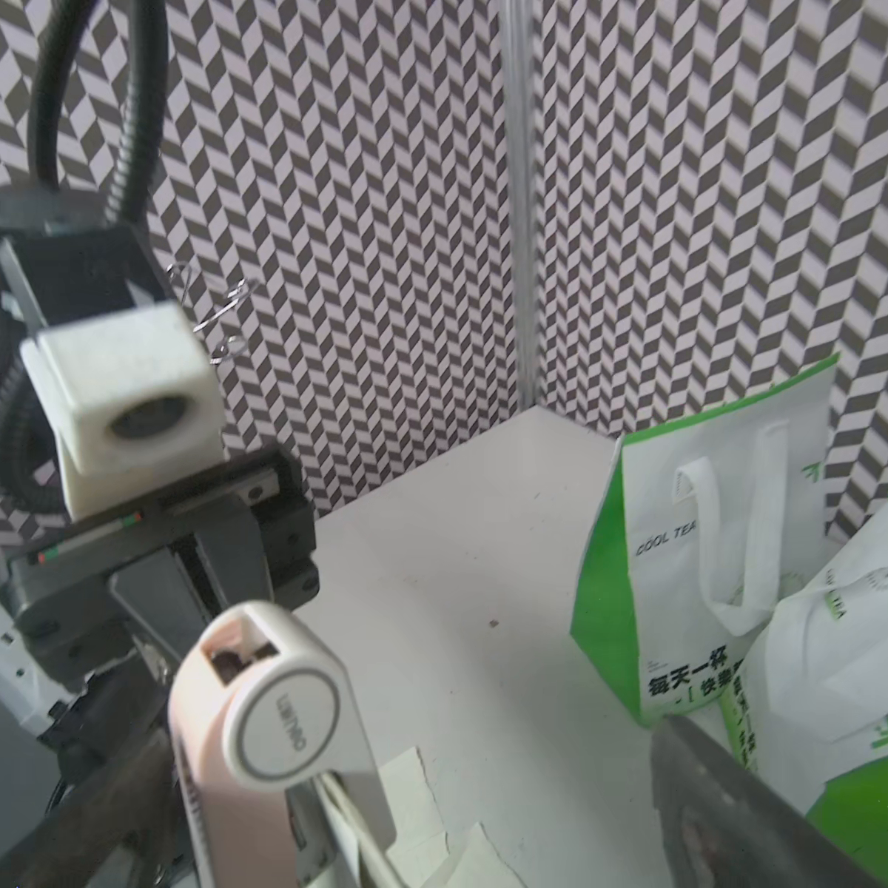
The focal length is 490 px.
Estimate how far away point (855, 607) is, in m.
0.271
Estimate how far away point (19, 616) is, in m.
0.148
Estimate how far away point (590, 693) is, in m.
0.477
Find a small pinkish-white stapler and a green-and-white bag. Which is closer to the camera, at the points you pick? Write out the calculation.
Small pinkish-white stapler: pixel (266, 726), depth ≈ 8.8 cm
Green-and-white bag: pixel (710, 522), depth ≈ 37.9 cm
Depths: 8.8 < 37.9
Answer: small pinkish-white stapler
